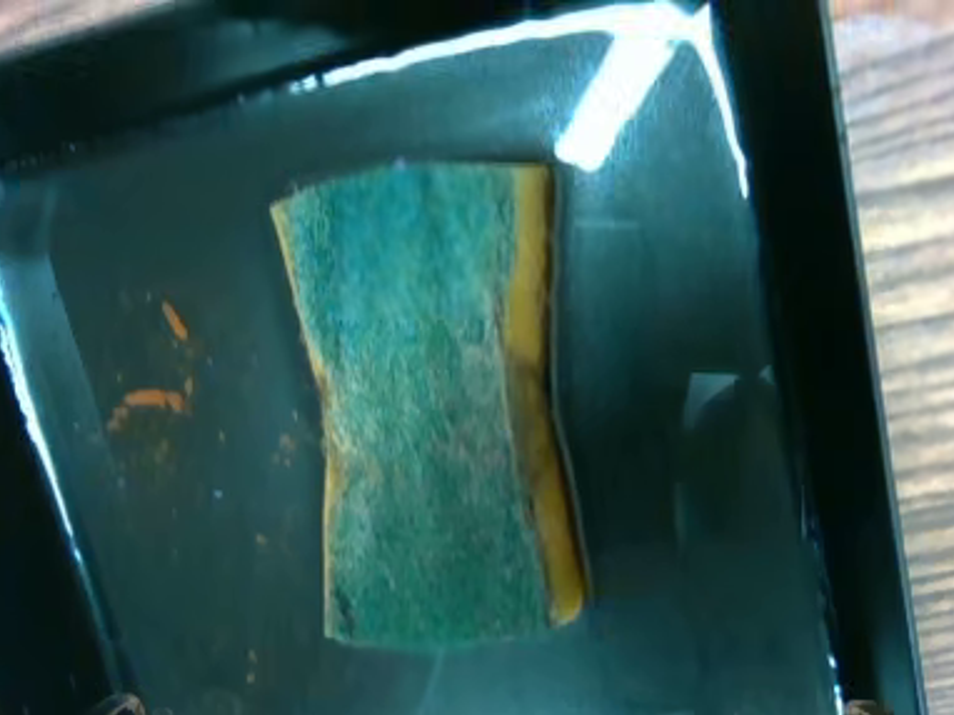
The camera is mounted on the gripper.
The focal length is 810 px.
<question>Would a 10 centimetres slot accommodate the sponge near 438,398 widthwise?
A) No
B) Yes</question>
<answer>B</answer>
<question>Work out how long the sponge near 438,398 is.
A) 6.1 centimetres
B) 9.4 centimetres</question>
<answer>B</answer>
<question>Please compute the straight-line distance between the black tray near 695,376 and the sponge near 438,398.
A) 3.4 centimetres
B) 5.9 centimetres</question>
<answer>B</answer>
